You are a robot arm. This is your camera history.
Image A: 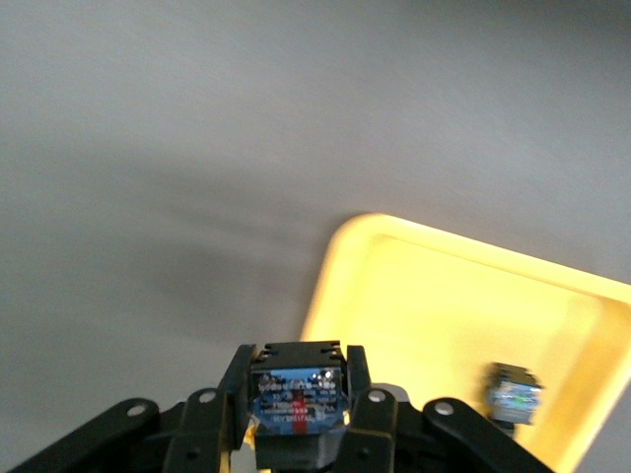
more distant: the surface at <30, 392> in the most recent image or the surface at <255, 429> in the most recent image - The surface at <30, 392> in the most recent image.
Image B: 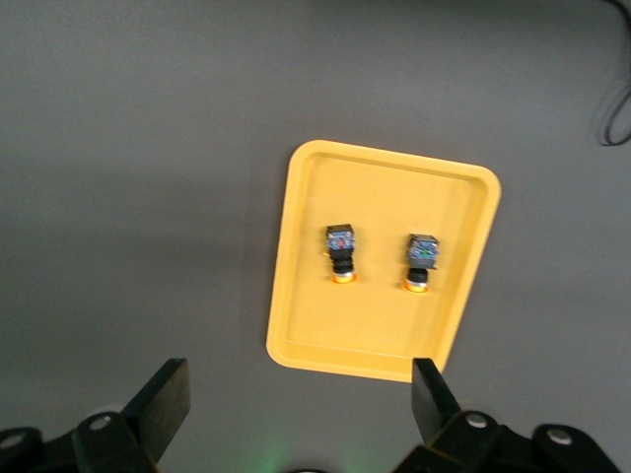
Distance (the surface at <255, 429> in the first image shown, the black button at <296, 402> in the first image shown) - 2.1 cm.
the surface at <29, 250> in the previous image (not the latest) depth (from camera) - 33.4 cm.
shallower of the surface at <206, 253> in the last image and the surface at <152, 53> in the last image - The surface at <152, 53> in the last image.
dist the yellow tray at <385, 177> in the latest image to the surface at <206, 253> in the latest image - 26.5 cm.
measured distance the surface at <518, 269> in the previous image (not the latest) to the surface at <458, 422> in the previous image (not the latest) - 22.5 cm.
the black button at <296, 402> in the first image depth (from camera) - 13.4 cm.
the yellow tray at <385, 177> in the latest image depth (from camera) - 49.6 cm.
